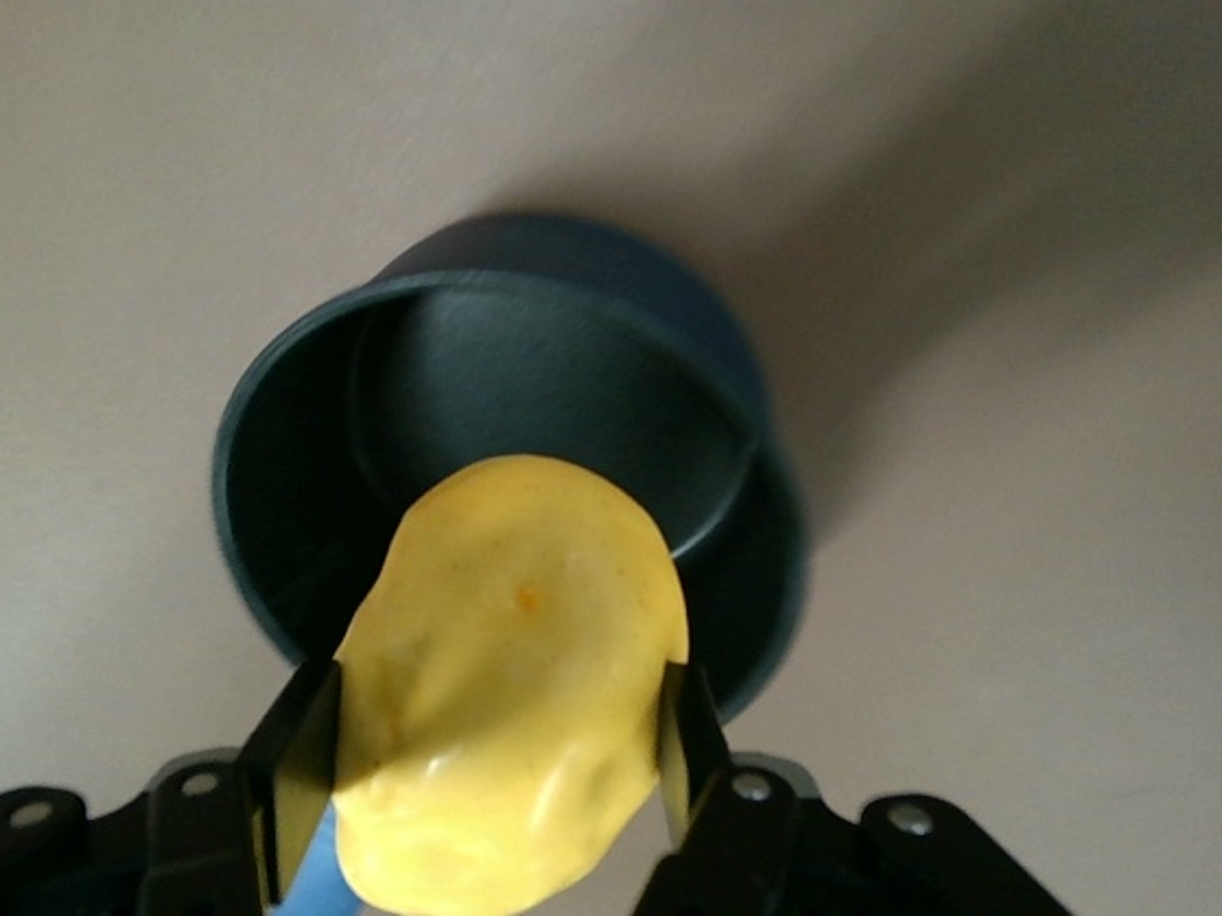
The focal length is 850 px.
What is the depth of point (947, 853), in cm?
9.8
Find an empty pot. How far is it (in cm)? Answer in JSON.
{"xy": [512, 414], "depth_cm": 29.0}
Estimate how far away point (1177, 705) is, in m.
0.311
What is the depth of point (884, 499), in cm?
29.6
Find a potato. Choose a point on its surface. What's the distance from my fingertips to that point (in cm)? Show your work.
Where the fingertips would meet: pixel (505, 702), depth ~ 16.4 cm
Potato: pixel (512, 687), depth ~ 13.6 cm
Forward = object depth - fingertip depth = 13.6 - 16.4 = -2.8 cm
Right of the fingertips ~ 0.3 cm
Down from the fingertips ~ -1.2 cm
Straight-line distance = sqrt(forward**2 + right**2 + down**2) = sqrt((-2.8)**2 + 0.3**2 + (-1.2)**2) = 3.1 cm
